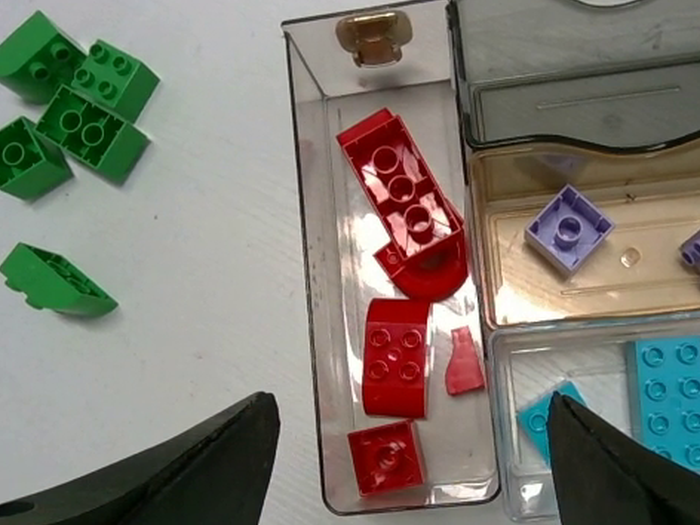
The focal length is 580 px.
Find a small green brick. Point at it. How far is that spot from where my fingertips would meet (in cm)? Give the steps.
Where the fingertips would meet: pixel (411, 408), depth ≈ 14.9 cm
Small green brick: pixel (111, 76), depth ≈ 32.4 cm
Ahead = object depth − fingertip depth = 32.4 − 14.9 = 17.5 cm
Right of the fingertips ≈ -17.7 cm
Down from the fingertips ≈ -16.7 cm
Straight-line distance = √(ahead² + right² + down²) = √(17.5² + (-17.7)² + (-16.7)²) = 30.0 cm
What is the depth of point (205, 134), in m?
0.34
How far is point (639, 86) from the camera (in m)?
0.31
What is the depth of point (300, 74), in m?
0.29
